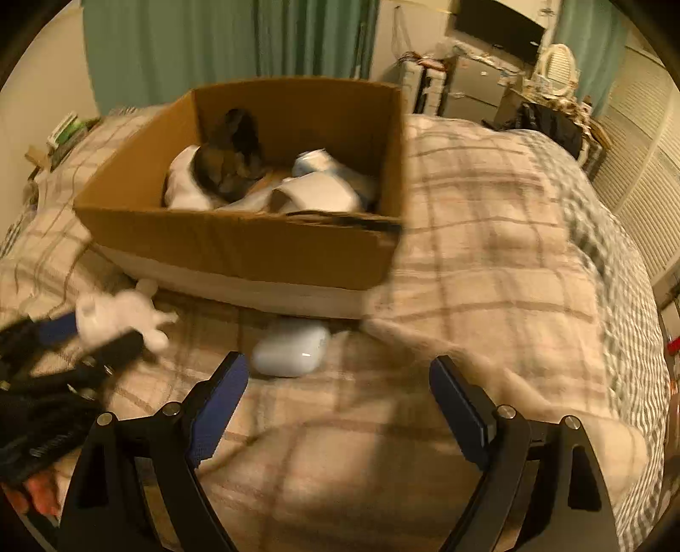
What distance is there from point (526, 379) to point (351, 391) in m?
0.100

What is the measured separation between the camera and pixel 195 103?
201 millimetres

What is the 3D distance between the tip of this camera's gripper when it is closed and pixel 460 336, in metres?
0.070

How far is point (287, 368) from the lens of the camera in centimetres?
15.3

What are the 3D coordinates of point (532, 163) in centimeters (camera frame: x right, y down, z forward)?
(20.9, -13.3, 20.5)

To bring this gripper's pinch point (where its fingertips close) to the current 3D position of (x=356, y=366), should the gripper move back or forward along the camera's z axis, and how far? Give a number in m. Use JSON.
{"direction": "forward", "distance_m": 0.021}

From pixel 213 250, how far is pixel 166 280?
7.1 cm

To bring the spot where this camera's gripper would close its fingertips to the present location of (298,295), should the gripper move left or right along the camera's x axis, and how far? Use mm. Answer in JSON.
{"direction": "left", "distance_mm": 24}

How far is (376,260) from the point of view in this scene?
4.39 inches

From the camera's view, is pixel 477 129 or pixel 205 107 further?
pixel 477 129

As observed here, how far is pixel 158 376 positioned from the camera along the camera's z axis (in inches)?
5.95

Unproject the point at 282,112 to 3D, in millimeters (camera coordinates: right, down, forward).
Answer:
(-57, -172, 216)

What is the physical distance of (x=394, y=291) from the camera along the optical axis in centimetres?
19.5

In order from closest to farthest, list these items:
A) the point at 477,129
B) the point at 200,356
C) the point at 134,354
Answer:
the point at 134,354 → the point at 200,356 → the point at 477,129

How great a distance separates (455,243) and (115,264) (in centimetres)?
28.1

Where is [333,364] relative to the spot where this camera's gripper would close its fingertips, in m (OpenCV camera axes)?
(-0.005, 0.011, 0.025)

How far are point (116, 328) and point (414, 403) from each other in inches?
6.76

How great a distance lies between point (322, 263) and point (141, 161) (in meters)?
0.200

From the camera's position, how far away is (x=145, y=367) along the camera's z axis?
0.147 m

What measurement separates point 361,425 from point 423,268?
0.135 m

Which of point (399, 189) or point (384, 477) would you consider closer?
point (384, 477)

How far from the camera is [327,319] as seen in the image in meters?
0.177

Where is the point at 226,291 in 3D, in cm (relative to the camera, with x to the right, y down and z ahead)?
(-7.0, 0.4, 15.1)

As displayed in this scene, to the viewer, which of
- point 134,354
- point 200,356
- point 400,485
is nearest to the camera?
point 400,485

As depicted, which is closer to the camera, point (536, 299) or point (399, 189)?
point (399, 189)

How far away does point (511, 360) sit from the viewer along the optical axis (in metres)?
0.120

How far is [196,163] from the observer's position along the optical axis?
18.3 cm
